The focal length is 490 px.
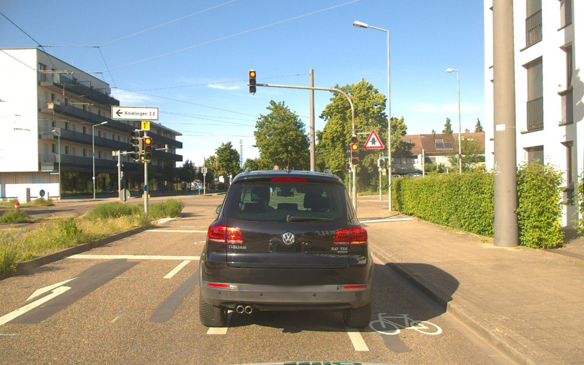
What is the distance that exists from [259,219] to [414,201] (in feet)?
52.1

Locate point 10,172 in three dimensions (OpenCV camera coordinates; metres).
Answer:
(-33.12, -0.72, 56.86)

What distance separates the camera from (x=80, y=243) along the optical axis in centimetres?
1124

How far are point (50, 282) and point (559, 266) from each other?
26.7ft

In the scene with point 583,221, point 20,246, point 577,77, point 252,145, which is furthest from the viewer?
point 252,145

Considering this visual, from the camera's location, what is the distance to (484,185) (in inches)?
504

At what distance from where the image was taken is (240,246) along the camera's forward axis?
15.4 ft

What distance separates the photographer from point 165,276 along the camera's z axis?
7990 mm

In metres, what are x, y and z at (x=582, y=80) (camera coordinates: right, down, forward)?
(8.34, -2.75, 14.33)

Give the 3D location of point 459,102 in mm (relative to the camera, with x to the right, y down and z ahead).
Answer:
(10486, -4722, 31657)

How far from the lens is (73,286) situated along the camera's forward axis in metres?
7.20

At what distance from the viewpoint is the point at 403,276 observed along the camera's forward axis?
330 inches

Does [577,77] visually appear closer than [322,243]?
No

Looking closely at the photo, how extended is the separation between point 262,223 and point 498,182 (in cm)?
781

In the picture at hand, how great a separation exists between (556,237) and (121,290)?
874cm

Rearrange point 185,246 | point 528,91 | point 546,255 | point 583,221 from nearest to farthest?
1. point 583,221
2. point 546,255
3. point 185,246
4. point 528,91

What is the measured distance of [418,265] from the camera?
8.77m

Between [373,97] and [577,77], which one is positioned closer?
[577,77]

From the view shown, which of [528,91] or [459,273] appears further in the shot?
[528,91]

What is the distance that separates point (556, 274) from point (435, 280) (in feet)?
6.20

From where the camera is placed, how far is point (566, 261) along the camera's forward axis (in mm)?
8663

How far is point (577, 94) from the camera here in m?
14.6

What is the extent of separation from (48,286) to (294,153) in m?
60.8
